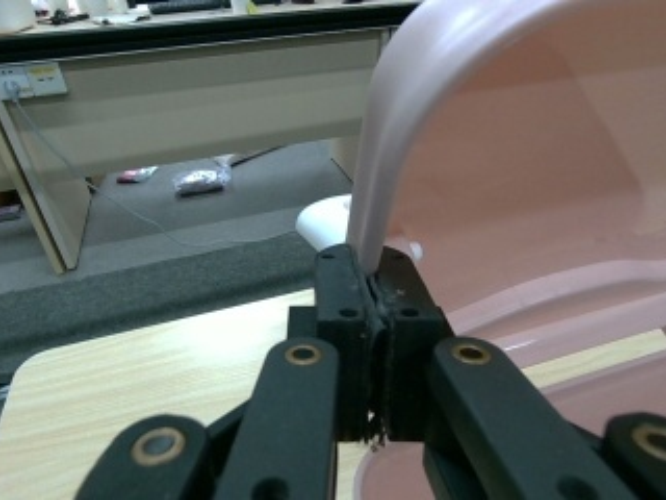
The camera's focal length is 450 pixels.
<question>Measured from the camera, is the surface at (562,236) farther than the surface at (352,373)?</question>
<answer>yes</answer>
<question>Out of the surface at (277,51) and the surface at (275,196), which one is the farther away? Reply in plain English.</question>
<answer>The surface at (275,196) is further.</answer>
<question>Report the point-to-point distance between the lid at pixel (556,157) and the surface at (42,282). Roughly is fine. Reply in plain English.</question>
<answer>They're about 168 cm apart.</answer>
